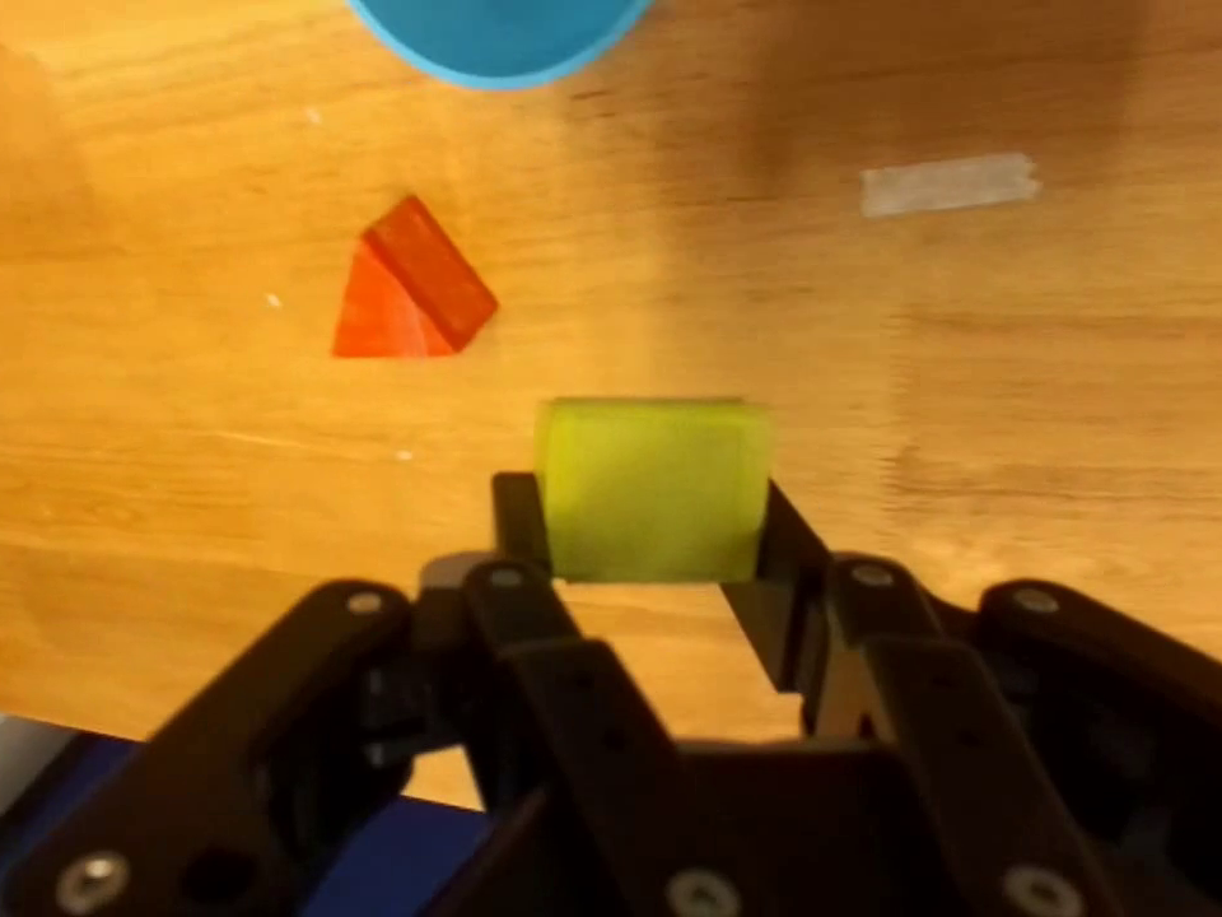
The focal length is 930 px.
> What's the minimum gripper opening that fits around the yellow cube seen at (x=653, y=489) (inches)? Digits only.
1.4
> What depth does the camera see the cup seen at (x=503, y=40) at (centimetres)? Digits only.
22.7
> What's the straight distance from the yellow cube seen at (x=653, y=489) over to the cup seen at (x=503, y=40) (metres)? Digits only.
0.134
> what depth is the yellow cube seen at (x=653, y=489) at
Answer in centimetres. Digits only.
14.8
